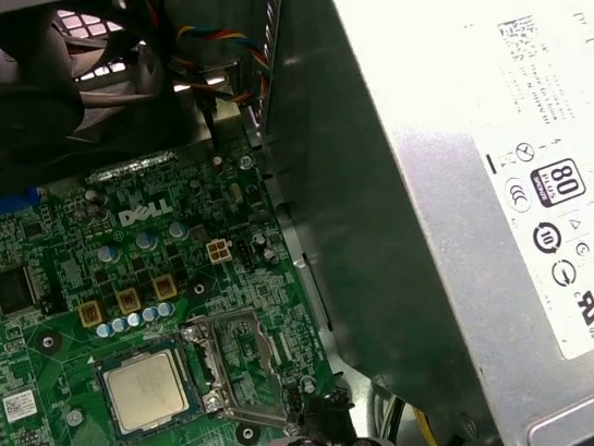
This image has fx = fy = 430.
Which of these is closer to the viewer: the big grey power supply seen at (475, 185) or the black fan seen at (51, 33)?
The big grey power supply
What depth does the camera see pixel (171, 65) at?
About 0.173 meters
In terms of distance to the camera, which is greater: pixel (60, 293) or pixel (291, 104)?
Pixel (60, 293)
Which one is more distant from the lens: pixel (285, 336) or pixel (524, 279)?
Pixel (285, 336)
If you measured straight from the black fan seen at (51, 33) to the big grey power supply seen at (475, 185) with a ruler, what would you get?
About 0.125 meters
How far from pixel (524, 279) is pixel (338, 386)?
About 0.155 meters
